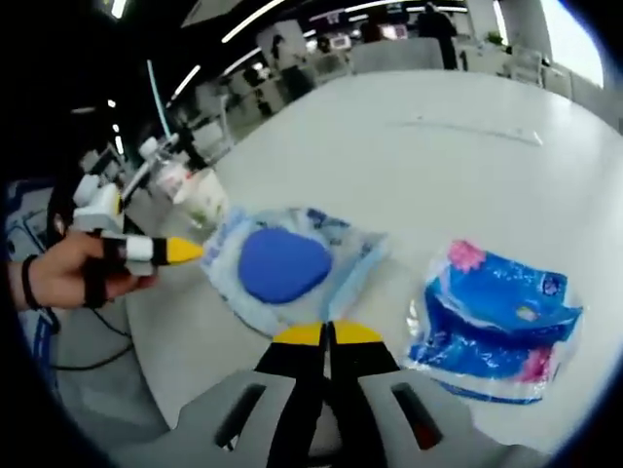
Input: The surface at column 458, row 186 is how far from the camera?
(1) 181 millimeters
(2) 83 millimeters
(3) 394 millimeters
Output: (1)
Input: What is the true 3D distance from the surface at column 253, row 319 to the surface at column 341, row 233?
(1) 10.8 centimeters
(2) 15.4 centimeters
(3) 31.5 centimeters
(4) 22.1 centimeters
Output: (1)
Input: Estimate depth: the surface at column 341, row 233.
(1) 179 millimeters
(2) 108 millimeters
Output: (1)
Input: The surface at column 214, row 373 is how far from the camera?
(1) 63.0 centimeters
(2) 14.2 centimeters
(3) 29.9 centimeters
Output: (2)
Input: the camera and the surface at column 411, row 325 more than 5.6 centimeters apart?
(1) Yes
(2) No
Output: (1)
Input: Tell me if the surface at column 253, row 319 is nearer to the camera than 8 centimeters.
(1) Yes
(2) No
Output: (2)
